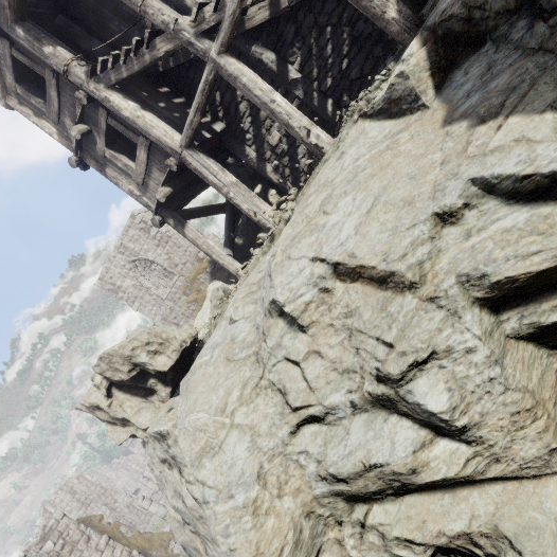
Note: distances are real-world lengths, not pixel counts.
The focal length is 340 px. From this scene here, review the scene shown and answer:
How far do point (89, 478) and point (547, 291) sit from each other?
3181cm

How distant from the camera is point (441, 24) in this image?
4.64 m

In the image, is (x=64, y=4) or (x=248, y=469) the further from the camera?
(x=64, y=4)

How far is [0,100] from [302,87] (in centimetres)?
858

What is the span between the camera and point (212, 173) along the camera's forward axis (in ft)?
27.9

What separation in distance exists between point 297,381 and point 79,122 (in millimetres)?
9182

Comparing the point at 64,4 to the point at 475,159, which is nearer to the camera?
the point at 475,159

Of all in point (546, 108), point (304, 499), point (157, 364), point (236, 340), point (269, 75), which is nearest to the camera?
point (546, 108)

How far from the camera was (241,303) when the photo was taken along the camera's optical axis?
605 centimetres

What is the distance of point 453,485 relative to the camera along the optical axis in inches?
145

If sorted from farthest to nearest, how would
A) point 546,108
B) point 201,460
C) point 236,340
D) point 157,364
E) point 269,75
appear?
point 269,75
point 157,364
point 236,340
point 201,460
point 546,108

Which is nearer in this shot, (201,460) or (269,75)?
(201,460)

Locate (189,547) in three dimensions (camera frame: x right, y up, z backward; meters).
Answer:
(-2.36, -7.12, -8.78)

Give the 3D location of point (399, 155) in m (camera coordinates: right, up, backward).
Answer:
(1.57, 1.59, -4.42)

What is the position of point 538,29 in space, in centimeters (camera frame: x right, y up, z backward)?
(277, 265, -368)

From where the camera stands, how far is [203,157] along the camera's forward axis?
8480mm

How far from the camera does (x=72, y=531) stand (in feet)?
45.0

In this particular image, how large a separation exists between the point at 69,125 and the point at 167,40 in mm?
4281

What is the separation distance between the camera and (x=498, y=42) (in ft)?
13.6

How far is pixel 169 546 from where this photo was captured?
15729 millimetres

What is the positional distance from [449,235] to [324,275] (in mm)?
1555

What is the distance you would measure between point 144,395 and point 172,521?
219 inches

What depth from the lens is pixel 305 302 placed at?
4624mm
